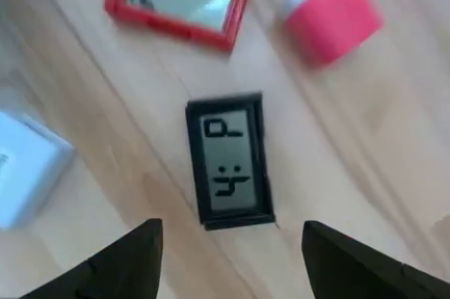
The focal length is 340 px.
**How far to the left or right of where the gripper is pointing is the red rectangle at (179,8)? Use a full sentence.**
Taken left-right from the claw, the red rectangle at (179,8) is located 2.1 centimeters left.

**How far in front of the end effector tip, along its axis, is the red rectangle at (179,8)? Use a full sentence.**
Looking down the gripper's axis, the fingertips are behind the red rectangle at (179,8) by 8.5 centimeters.

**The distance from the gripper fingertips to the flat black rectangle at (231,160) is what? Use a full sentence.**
The separation between the fingertips and the flat black rectangle at (231,160) measures 5.4 centimeters.

